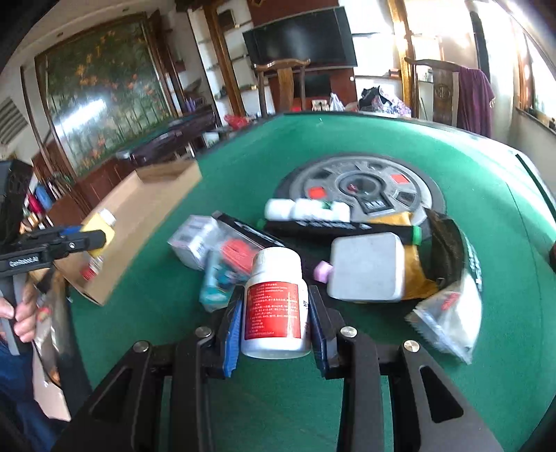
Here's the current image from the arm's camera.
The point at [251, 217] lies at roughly 0.265 metres from the camera.
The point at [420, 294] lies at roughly 0.131 metres from the camera.
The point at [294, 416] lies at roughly 0.100 metres from the camera.
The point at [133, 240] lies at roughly 0.250 metres from the camera.
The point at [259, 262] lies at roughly 0.114 metres from the camera.
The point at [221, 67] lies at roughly 2.166 metres from the camera.
